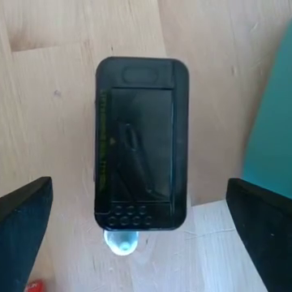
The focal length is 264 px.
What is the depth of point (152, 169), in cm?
8.3
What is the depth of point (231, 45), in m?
0.169
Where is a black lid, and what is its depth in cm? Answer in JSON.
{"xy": [142, 142], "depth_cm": 8.2}
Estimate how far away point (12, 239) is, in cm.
7.4
